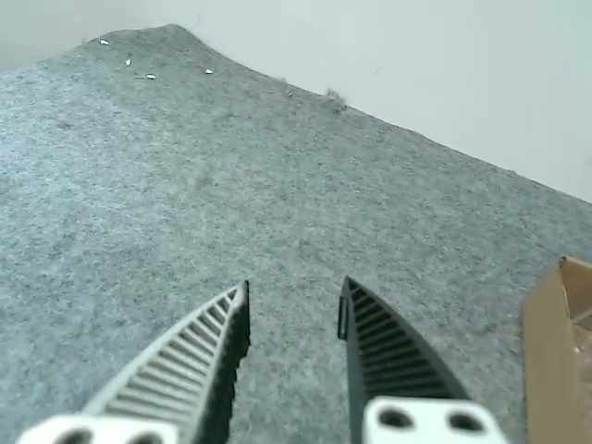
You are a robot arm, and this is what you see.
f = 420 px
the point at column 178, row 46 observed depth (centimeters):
51.9
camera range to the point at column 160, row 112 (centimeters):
41.7
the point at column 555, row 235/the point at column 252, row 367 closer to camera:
point at column 252, row 367
